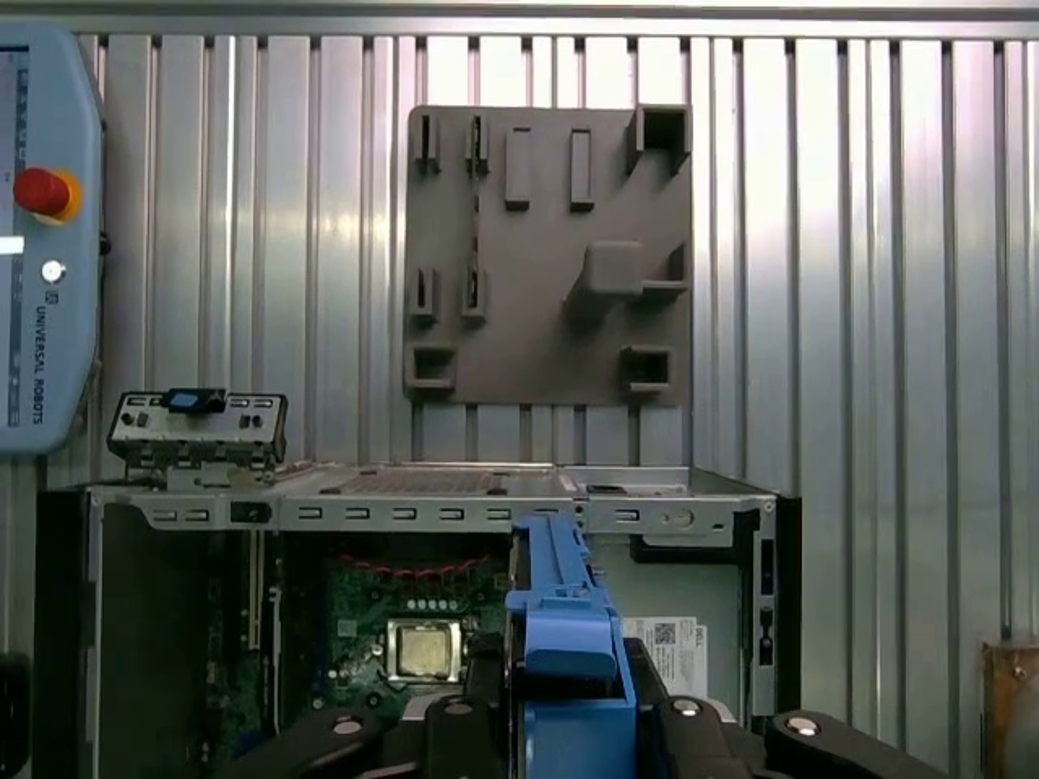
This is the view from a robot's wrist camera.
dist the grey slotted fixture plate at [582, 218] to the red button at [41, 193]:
36 centimetres.
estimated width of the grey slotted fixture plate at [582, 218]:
20 centimetres.
